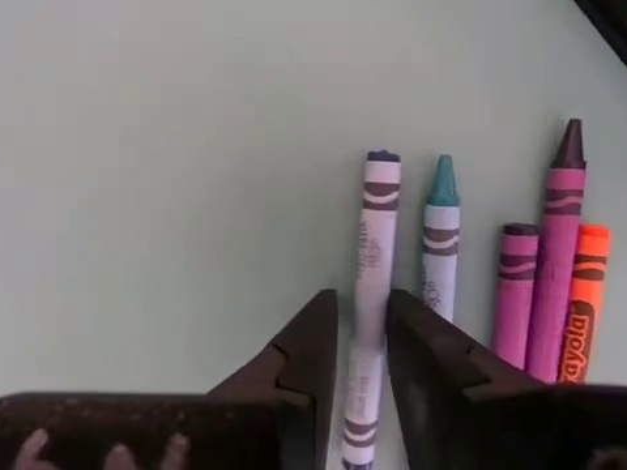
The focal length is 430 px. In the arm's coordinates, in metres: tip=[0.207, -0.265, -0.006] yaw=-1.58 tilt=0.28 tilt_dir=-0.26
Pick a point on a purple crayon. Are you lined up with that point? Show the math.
Purple crayon: at (566, 178)
Spot straight below the gripper: (356, 308)
Gap right in the image ≈ 0.044 m
Gap up in the image ≈ 0.032 m
Image right, in the arm's axes = (cos(yaw), sin(yaw)) = (cos(-1.58), sin(-1.58)) = (-0.009, -1.000)
Image up, in the arm's axes = (-sin(yaw), cos(yaw)) = (1.000, -0.009)
Move = gap right · image right + gap up · image up = 0.044 · (-0.009, -1.000) + 0.032 · (1.000, -0.009) = (0.032, -0.044) m
New position = tip + move = (0.207, -0.265) + (0.032, -0.044) = (0.239, -0.309) m
Length of the move = √(0.032² + (-0.044)²) = 0.054 m
Lined up (within 0.02 m)? 0.054 ≥ 0.02, so no
